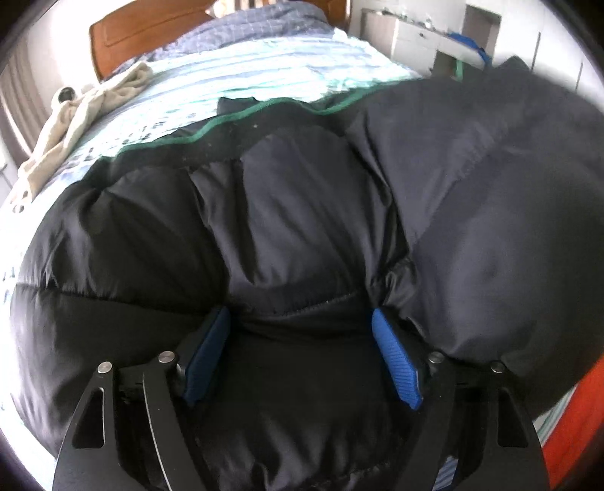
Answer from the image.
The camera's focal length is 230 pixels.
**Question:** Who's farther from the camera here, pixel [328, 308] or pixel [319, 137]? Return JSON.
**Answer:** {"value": "pixel [319, 137]"}

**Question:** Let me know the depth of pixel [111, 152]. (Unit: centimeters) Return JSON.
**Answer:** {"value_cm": 25.8}

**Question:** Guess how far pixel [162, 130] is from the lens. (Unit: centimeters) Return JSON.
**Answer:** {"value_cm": 28.4}

